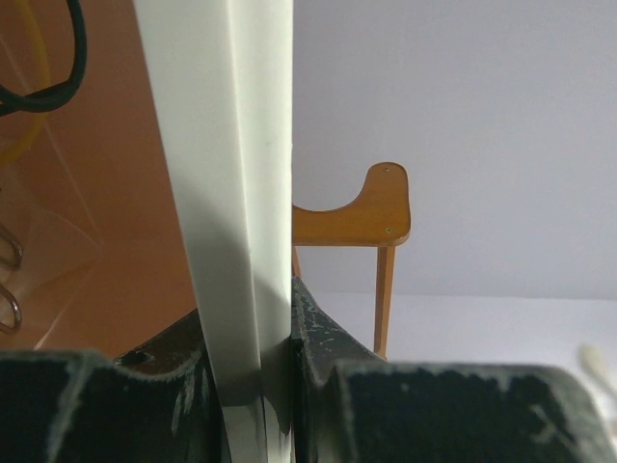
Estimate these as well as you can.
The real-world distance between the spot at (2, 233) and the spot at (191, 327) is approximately 0.272 meters.
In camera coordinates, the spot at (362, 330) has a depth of 0.970 meters.
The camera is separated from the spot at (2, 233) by 0.283 meters.
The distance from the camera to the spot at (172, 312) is 0.304 meters.
